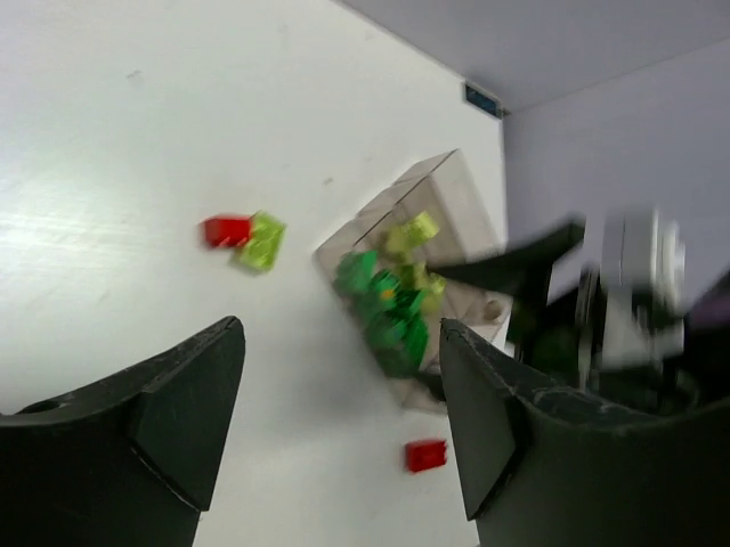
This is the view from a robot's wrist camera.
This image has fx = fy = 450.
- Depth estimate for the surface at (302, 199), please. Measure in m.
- roughly 0.464 m
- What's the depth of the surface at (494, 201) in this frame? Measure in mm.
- roughly 731 mm
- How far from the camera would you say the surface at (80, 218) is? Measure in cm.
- roughly 32.3 cm
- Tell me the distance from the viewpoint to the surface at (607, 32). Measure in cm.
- roughly 58.8 cm
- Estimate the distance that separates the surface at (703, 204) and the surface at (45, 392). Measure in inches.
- roughly 30.7 in
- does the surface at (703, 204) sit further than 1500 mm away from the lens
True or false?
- false
